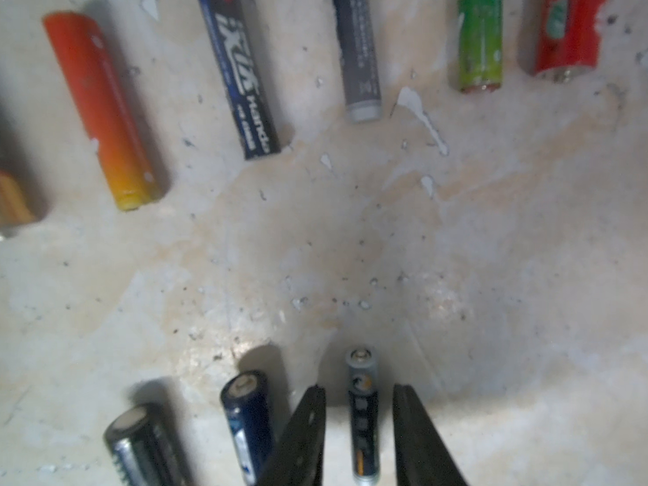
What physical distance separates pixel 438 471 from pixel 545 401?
6.4cm

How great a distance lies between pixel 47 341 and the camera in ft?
0.327

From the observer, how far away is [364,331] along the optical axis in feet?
0.310

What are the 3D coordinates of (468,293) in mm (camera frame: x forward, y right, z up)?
(90, 46, -15)

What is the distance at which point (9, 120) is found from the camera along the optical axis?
0.278ft

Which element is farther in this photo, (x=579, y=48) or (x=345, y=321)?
(x=345, y=321)

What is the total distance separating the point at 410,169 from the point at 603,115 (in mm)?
56

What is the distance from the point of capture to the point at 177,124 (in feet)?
0.273

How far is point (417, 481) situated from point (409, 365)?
36 mm

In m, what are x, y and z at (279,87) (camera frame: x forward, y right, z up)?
(0.080, -0.011, 0.039)

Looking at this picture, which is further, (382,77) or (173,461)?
(173,461)

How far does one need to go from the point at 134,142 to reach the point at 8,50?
1.57 inches

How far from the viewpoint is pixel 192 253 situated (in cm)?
9.1

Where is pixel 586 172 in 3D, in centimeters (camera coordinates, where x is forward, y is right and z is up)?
(8.0, 7.7, 1.9)

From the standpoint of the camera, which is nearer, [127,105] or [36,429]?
[127,105]

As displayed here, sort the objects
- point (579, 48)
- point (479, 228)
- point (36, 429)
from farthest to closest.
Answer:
1. point (36, 429)
2. point (479, 228)
3. point (579, 48)

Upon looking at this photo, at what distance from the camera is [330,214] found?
8.7cm

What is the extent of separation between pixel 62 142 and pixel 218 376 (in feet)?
0.253

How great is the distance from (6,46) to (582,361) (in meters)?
0.188

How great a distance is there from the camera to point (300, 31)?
76 mm

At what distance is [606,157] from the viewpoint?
7.9 centimetres

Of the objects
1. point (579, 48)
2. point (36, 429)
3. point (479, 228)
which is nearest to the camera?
point (579, 48)

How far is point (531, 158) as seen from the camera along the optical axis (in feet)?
0.264
